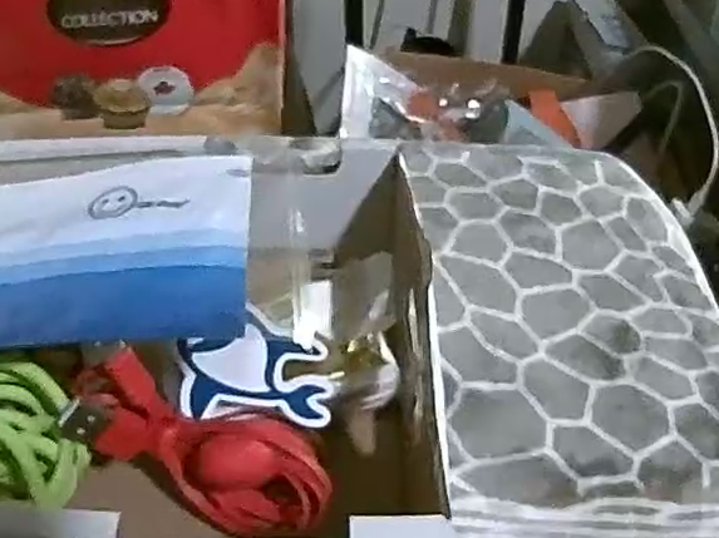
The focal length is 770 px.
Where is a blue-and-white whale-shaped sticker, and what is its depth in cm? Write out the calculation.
Pixel: (259, 371)
Opposite edges: (175, 360), (307, 371)
Span in pixels = sqrt((307 - 175)^2 + (371 - 360)^2) = 132 px
Real span ≈ 4.5 cm
Depth = focal length * real span / span in pixels = 770 * 4.5 / 132 = 26.2 cm
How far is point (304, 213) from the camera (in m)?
0.315
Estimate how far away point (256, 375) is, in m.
0.260
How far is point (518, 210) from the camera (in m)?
0.385
